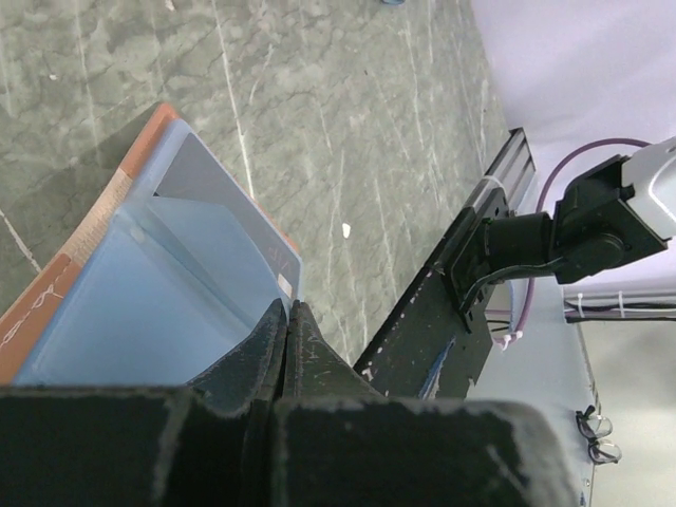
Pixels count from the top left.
- how much behind the surface at column 138, row 77 is the surface at column 368, row 27
Use millimeters. Digits only.
= 168
- The surface at column 368, row 27 from the surface at column 479, row 361, distance in millimeters? Digits only.
= 310
- Looking at this photo, is the surface at column 667, row 292 farther from the camera than the surface at column 72, row 372?
= Yes.
